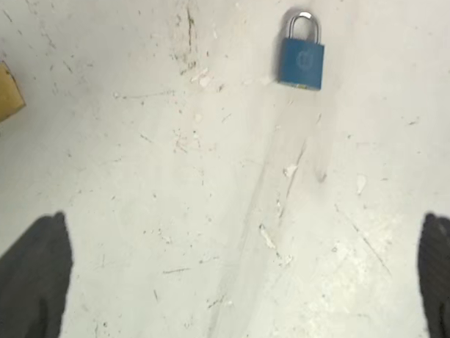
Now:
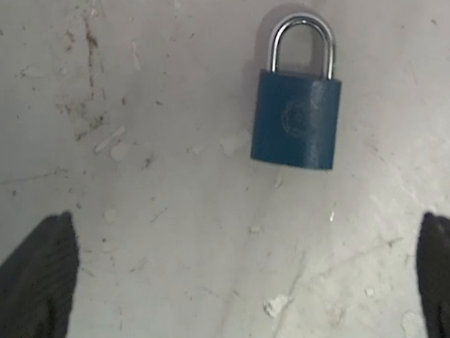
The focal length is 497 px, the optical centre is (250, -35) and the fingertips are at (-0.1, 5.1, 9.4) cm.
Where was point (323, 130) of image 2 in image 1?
[316, 68]
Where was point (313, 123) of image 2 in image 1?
[311, 63]
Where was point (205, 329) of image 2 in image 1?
[250, 184]
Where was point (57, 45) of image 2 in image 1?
[171, 22]
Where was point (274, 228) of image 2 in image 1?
[288, 126]
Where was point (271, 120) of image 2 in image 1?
[290, 61]
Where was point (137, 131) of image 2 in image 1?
[214, 71]
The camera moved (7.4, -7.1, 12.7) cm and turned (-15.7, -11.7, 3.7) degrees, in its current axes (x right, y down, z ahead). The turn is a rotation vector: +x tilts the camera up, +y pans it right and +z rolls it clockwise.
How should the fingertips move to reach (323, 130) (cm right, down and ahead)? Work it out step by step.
In image 1: (316, 68)
Lens distortion: small
Corrected for the turn = (316, 68) rotated by (15.7, 11.7, -3.7) degrees = (424, -76)
Disparity in y = -76 - 130 = -206 px
Pixels from centre = -76 - (-35) = -41 px
Depth = (focal length * move down - pixels from centre * move ahead) / disparity = (497 * (-7.1) - (-41) * 12.7) / (-206) = (-3528.7 - (-520.7)) / (-206) = -3008 / (-206) = 14.6 cm
Right of the camera ~ 2.1 cm
Down from the camera ~ 4.5 cm
Offset = (right, down, depth) - fingertips = (2.1, 4.5, 14.6) - (-0.1, 5.1, 9.4) = (2.2, -0.6, 5.2) cm
Between the fingers? no
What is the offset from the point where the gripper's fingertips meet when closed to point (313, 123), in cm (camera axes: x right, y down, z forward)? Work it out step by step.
In image 1: (311, 63)
Lens distortion: small
Corrected for the turn = (311, 63) rotated by (15.7, 11.7, -3.7) degrees = (419, -81)
Disparity in y = -81 - 123 = -204 px
Pixels from centre = -81 - (-35) = -46 px
Depth = (focal length * move down - pixels from centre * move ahead) / disparity = (497 * (-7.1) - (-46) * 12.7) / (-204) = (-3528.7 - (-584.2)) / (-204) = -2944.5 / (-204) = 14.4 cm
Right of the camera ~ 1.8 cm
Down from the camera ~ 4.3 cm
Offset = (right, down, depth) - fingertips = (1.8, 4.3, 14.4) - (-0.1, 5.1, 9.4) = (1.9, -0.8, 5.0) cm
Between the fingers? no
